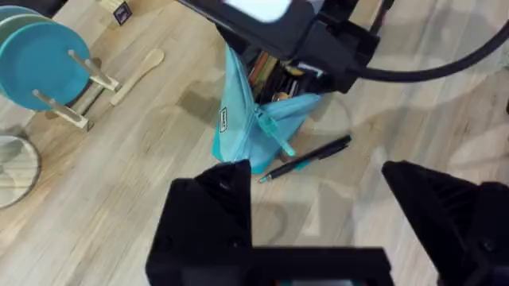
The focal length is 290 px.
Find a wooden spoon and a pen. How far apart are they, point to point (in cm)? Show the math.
Wooden spoon: at (139, 72), depth ≈ 44.1 cm
Pen: at (306, 160), depth ≈ 40.3 cm
Difference across the image ≈ 28.0 cm
Depth difference = 44.1 − 40.3 = 3.8 cm
Total distance = √(difference across the image² + depth difference²) = √(28.0² + 3.8²) = 28.3 cm
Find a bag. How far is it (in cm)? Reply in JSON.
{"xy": [239, 128], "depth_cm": 33.7}
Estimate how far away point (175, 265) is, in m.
0.092
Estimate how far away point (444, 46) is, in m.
0.468
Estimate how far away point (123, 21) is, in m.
0.466
